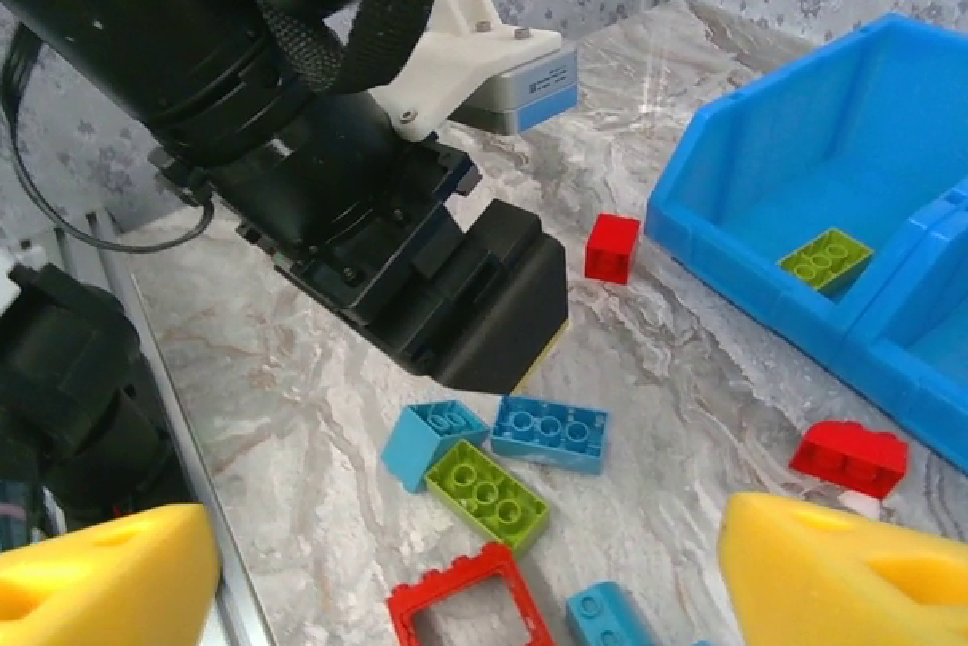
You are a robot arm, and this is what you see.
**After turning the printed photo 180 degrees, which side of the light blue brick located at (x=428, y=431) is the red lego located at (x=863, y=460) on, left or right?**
left

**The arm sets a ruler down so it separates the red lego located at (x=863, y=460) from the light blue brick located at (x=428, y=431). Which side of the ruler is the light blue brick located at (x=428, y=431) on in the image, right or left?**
left

